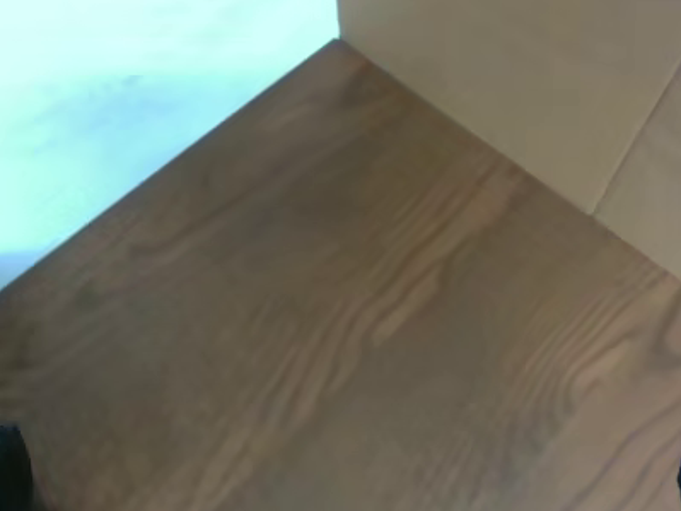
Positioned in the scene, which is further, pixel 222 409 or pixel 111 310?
pixel 111 310

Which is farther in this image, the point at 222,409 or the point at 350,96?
the point at 350,96

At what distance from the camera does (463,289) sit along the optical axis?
589 millimetres

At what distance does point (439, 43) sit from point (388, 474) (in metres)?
0.456

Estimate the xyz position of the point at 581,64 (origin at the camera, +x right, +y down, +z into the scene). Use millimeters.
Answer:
(215, -170, 489)

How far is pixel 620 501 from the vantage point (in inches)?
18.98

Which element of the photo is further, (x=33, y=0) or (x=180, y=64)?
(x=180, y=64)

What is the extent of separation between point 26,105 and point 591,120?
0.530m

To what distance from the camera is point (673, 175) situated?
49.0 centimetres

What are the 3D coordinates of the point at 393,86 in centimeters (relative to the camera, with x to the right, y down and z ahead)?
(7.0, -22.0, 72.5)

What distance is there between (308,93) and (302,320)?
1.032 feet

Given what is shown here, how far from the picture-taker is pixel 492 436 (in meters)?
0.519

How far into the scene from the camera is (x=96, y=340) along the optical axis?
0.602m

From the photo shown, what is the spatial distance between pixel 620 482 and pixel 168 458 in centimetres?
42.7

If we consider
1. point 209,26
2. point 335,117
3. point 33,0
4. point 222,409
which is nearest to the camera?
point 33,0

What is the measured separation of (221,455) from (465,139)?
0.452 m

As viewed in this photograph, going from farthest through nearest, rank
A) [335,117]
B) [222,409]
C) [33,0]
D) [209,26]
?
[335,117]
[209,26]
[222,409]
[33,0]

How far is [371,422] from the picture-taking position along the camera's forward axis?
0.535 m

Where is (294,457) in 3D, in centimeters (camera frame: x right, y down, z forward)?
(-4.4, 19.4, 52.8)

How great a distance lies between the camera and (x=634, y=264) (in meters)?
0.583

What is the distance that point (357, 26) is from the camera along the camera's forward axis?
717 mm

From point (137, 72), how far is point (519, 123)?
16.11 inches

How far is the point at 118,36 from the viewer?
54.1 cm
